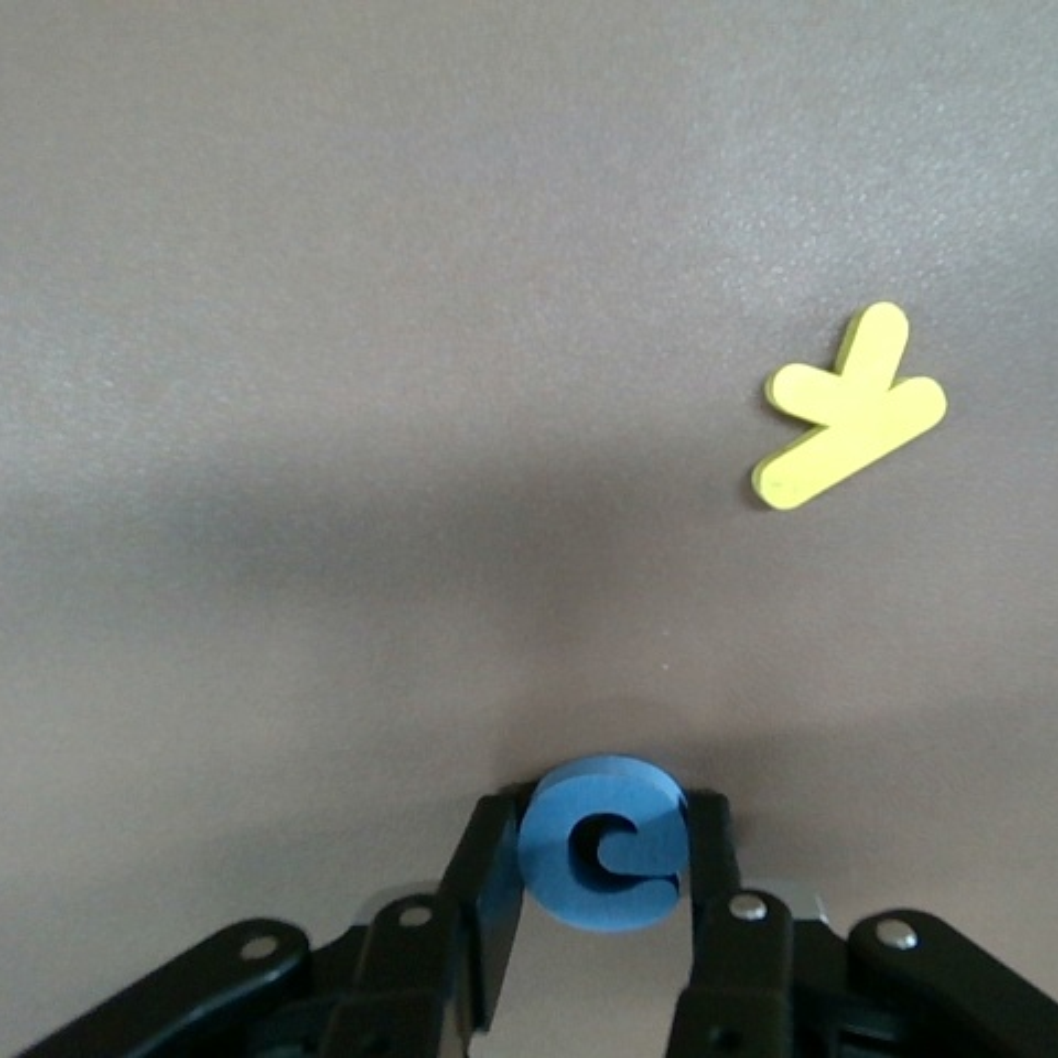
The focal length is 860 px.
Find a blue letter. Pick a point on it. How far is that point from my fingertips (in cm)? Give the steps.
Where the fingertips would meet: at (600, 843), depth ≈ 16.4 cm
Blue letter: at (602, 845), depth ≈ 15.1 cm
Ahead = object depth − fingertip depth = 15.1 − 16.4 = -1.3 cm
Right of the fingertips ≈ 0.1 cm
Down from the fingertips ≈ -0.4 cm
Straight-line distance = √(ahead² + right² + down²) = √((-1.3)² + 0.1² + (-0.4)²) = 1.4 cm
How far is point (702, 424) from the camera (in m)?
0.146
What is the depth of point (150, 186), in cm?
13.8
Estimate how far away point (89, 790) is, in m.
0.158
